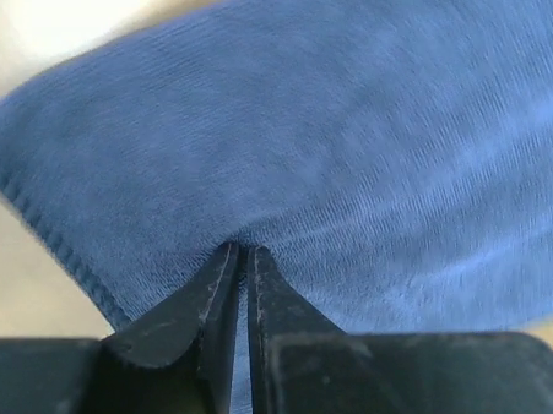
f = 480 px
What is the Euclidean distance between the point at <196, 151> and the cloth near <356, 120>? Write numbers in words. five centimetres
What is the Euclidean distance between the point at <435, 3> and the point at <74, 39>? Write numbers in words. nine centimetres
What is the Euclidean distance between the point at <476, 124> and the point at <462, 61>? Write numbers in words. two centimetres
